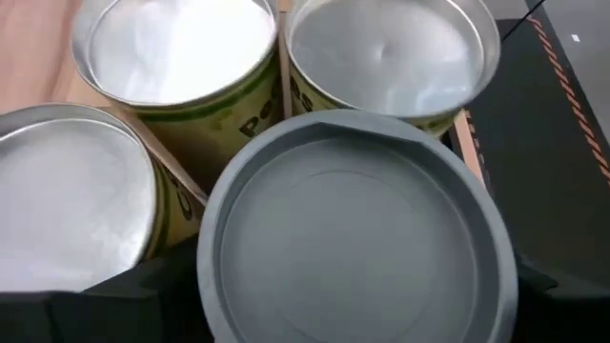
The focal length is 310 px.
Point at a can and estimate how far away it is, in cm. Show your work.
Position in the image: (168, 56)
Edge pixels: (104, 95), (280, 95)
Size in pixels = 280 - 104 = 176 px
Actual size: about 5.5 cm
Distance from the camera = focal length * actual size / size in pixels = 310 * 5.5 / 176 = 9.7 cm
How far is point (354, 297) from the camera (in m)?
0.07
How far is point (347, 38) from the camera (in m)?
0.10
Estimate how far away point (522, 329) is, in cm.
6.4
